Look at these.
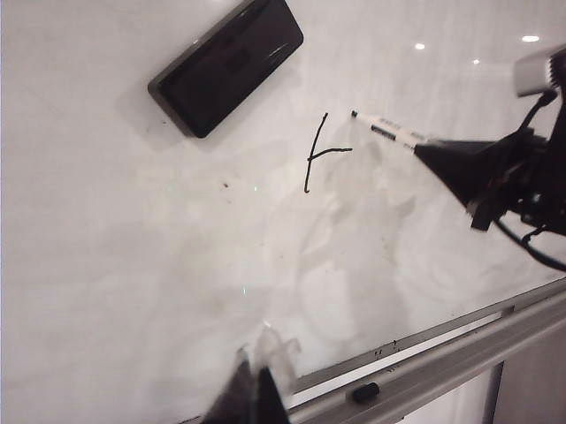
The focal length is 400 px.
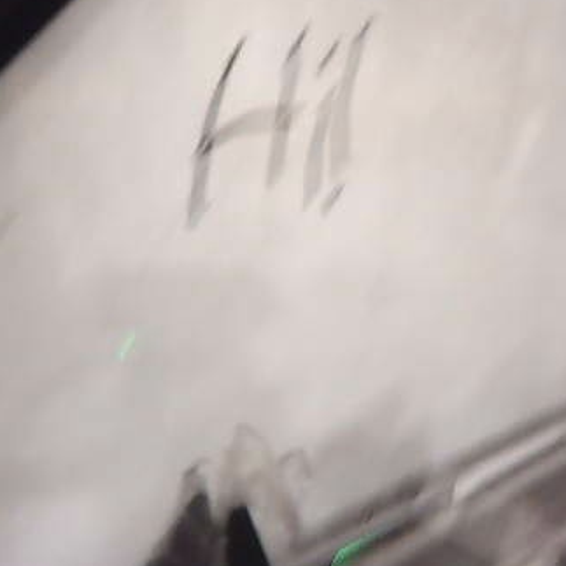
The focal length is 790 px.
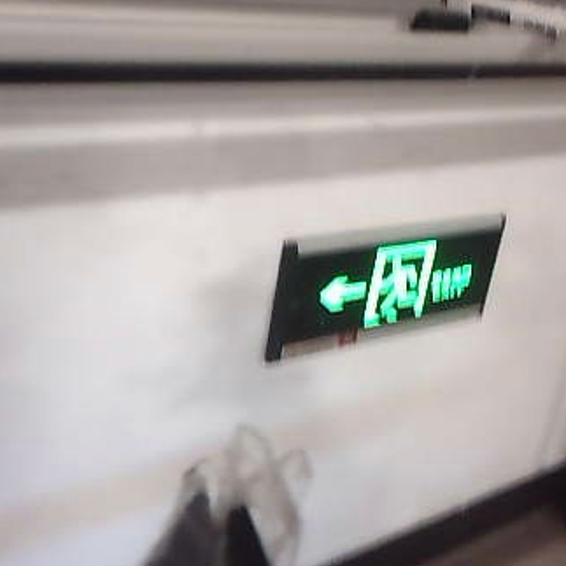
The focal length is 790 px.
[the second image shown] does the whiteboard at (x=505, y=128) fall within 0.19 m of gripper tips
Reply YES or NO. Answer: NO
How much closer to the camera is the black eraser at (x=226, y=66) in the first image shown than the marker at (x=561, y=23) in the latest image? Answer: 0.137 m
